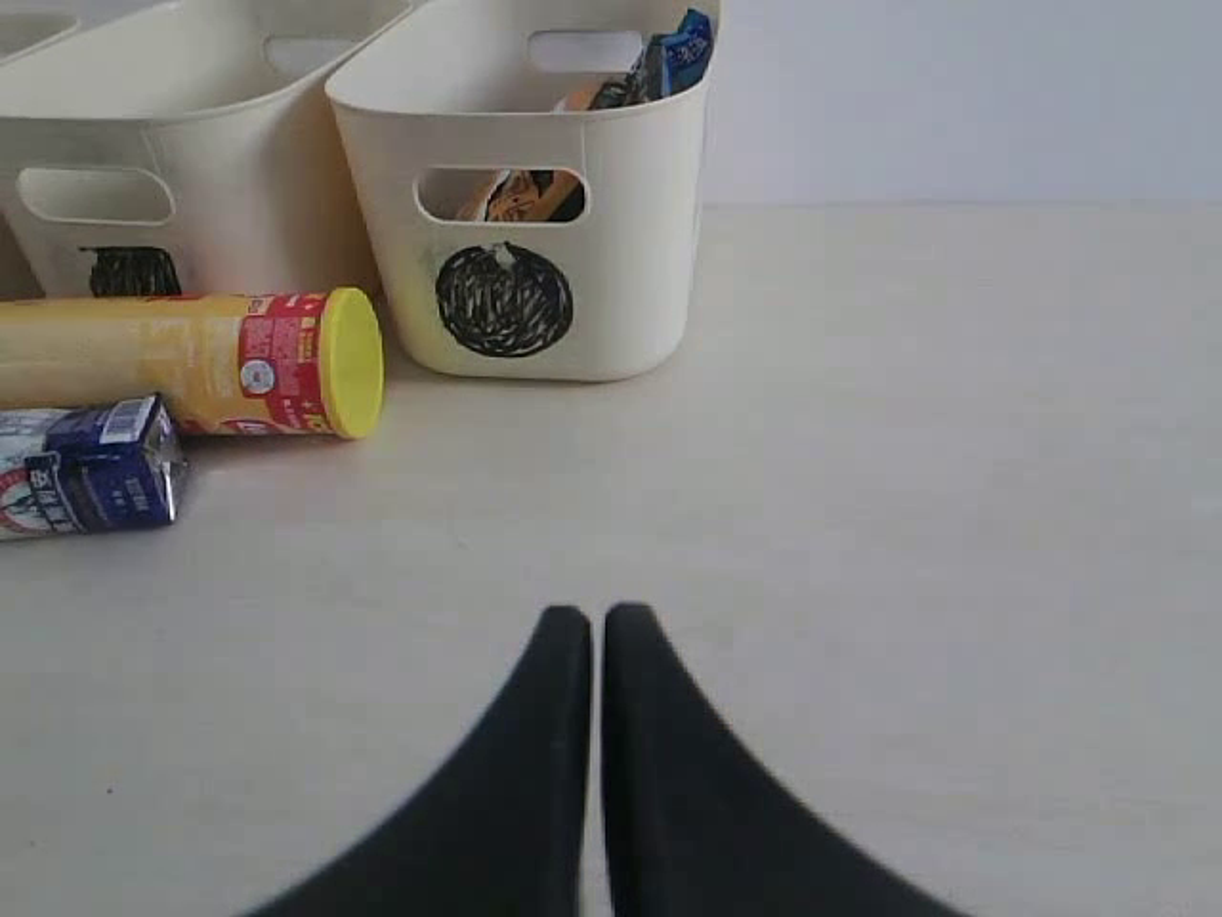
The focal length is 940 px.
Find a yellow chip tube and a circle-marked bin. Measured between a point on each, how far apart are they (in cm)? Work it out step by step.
Yellow chip tube: at (193, 365), depth ≈ 42.1 cm
Circle-marked bin: at (575, 287), depth ≈ 44.7 cm
Difference across the image ≈ 17.3 cm
Depth difference = 44.7 - 42.1 = 2.6 cm
Straight-line distance = sqrt(difference across the image^2 + depth difference^2) = sqrt(17.3^2 + 2.6^2) = 17.5 cm
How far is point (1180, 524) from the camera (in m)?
0.382
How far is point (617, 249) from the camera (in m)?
0.435
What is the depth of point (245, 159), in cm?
43.6
